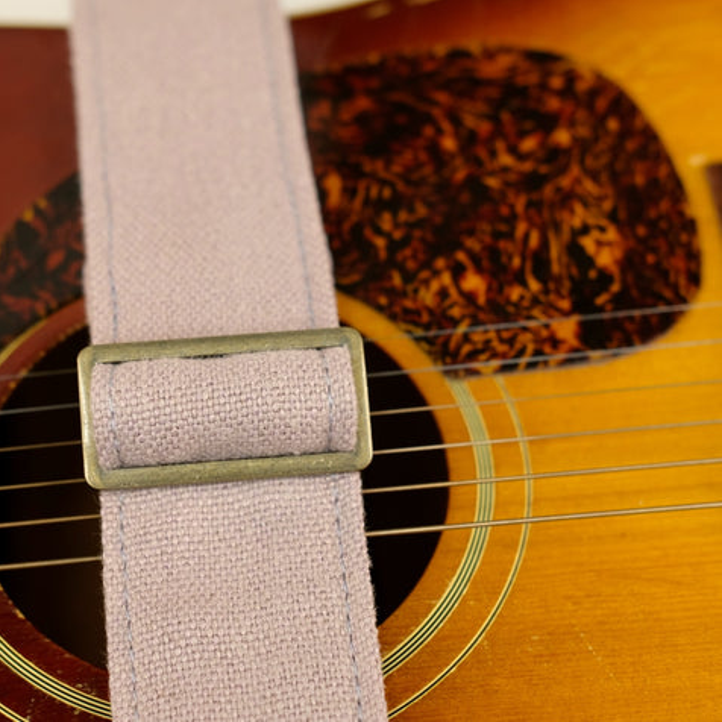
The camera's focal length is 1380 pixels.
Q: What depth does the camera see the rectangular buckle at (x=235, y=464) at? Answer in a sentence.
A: From where the picture was taken, the rectangular buckle at (x=235, y=464) is about 28.0 centimeters away.
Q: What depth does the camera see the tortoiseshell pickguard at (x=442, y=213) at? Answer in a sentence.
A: From where the picture was taken, the tortoiseshell pickguard at (x=442, y=213) is about 32.1 centimeters away.
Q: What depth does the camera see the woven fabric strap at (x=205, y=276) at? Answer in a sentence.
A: From where the picture was taken, the woven fabric strap at (x=205, y=276) is about 30.1 centimeters away.
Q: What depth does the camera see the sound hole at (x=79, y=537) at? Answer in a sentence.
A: From where the picture was taken, the sound hole at (x=79, y=537) is about 29.1 centimeters away.
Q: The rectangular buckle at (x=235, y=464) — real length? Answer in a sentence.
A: In real life, the rectangular buckle at (x=235, y=464) is about 5.8 centimeters long.
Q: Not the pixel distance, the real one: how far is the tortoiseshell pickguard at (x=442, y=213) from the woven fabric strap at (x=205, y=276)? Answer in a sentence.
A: The straight-line distance between the tortoiseshell pickguard at (x=442, y=213) and the woven fabric strap at (x=205, y=276) is 5.9 centimeters.
